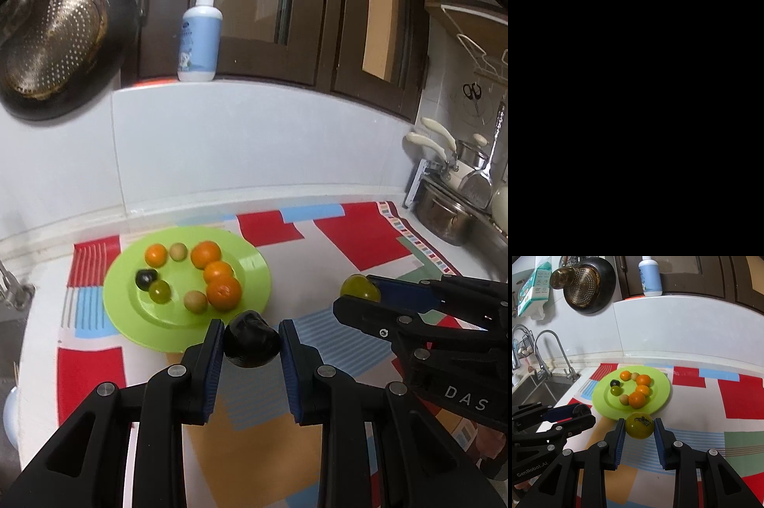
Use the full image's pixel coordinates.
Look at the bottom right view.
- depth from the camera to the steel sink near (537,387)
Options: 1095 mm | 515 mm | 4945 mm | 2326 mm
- 515 mm
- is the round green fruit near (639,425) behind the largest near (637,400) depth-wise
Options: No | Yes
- No
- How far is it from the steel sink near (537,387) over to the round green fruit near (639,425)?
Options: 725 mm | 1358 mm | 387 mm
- 725 mm
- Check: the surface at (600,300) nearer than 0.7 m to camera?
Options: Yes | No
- Yes
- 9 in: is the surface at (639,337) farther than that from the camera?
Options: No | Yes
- Yes
